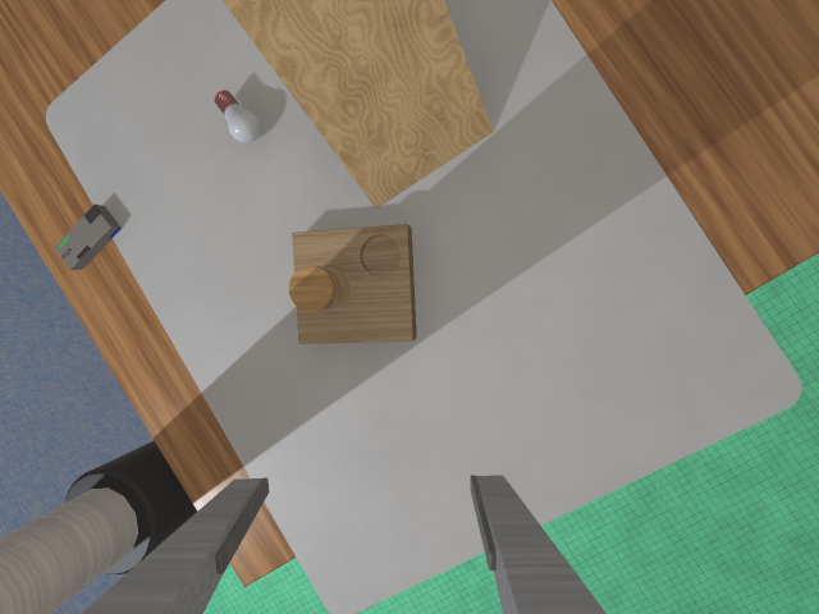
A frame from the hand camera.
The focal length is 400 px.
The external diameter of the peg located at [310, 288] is 3 cm.
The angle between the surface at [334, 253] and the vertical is 90 deg.
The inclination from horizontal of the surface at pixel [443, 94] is 48 deg.
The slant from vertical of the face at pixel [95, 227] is 90 deg.
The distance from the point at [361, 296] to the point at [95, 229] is 23 cm.
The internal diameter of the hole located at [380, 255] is 3 cm.
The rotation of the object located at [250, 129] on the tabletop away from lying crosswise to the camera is 52 deg.
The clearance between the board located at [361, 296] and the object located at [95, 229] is 16 cm.
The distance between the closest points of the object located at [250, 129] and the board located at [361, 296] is 8 cm.
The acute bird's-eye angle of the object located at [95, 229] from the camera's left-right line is 39 deg.
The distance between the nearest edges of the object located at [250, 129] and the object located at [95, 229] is 13 cm.
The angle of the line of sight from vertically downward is 10 deg.
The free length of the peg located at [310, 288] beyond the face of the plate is 3 cm.
